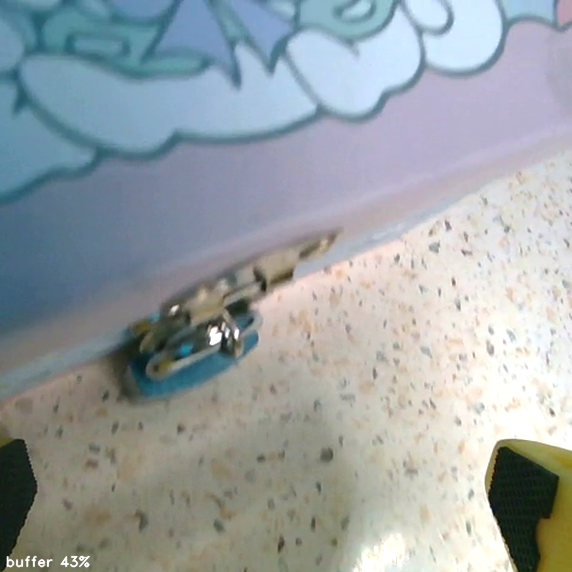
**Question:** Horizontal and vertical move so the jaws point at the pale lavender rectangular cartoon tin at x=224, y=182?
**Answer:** left: 0.3 centimetres, then up: 6.2 centimetres

